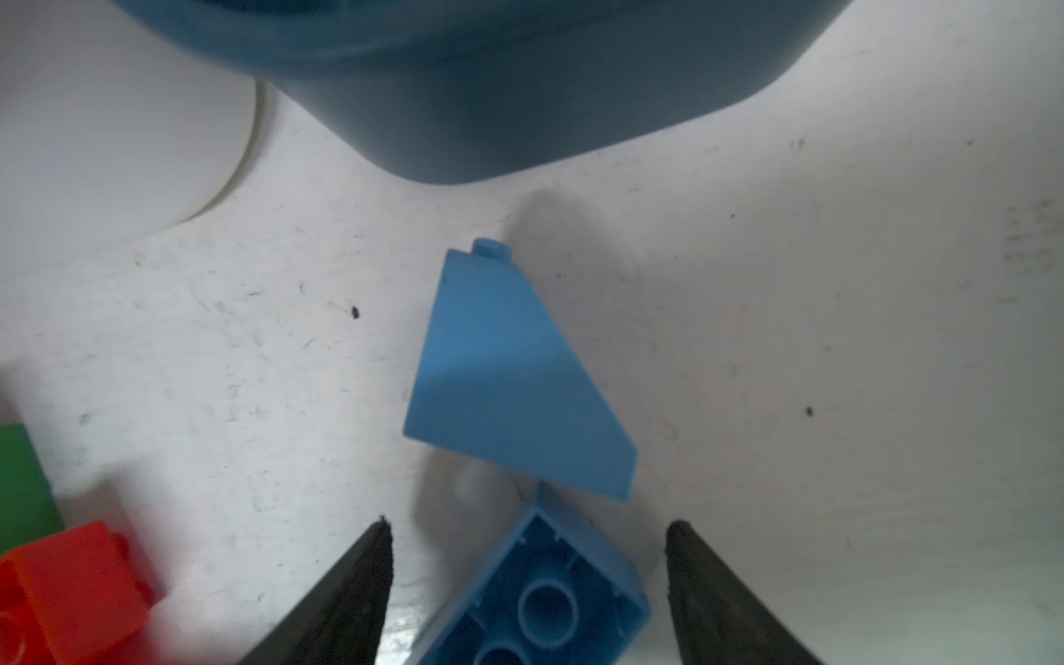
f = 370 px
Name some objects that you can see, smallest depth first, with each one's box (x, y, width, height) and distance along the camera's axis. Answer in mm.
1. blue toy brick: [404, 239, 233, 261]; 77 mm
2. blue toy brick: [406, 483, 245, 182]; 86 mm

